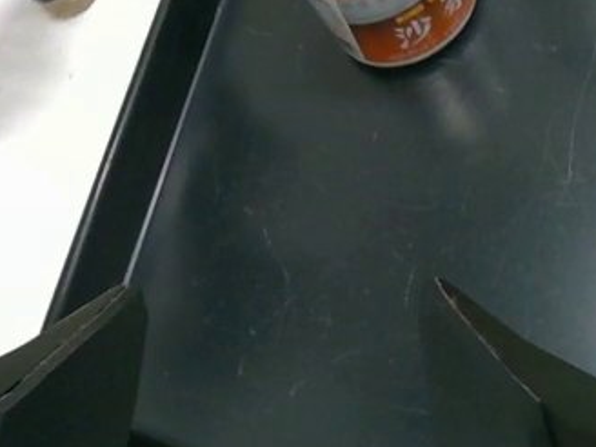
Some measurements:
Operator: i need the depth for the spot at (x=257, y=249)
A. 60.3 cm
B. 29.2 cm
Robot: B
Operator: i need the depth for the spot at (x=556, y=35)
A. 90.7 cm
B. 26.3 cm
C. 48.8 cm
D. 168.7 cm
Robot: B
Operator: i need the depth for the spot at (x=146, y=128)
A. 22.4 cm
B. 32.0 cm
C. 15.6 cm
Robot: B
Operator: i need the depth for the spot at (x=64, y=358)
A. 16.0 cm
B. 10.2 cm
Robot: B
